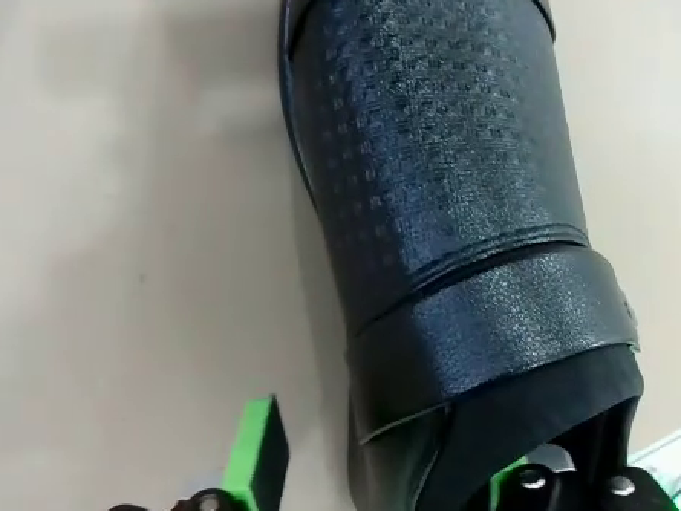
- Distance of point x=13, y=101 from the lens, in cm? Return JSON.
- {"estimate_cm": 13.8}
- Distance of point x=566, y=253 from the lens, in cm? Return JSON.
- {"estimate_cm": 11.1}
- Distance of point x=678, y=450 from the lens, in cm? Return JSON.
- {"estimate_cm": 52.8}
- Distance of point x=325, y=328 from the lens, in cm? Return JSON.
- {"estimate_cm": 19.0}
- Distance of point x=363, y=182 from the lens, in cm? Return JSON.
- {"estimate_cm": 12.2}
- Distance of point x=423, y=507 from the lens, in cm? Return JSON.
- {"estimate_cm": 10.5}
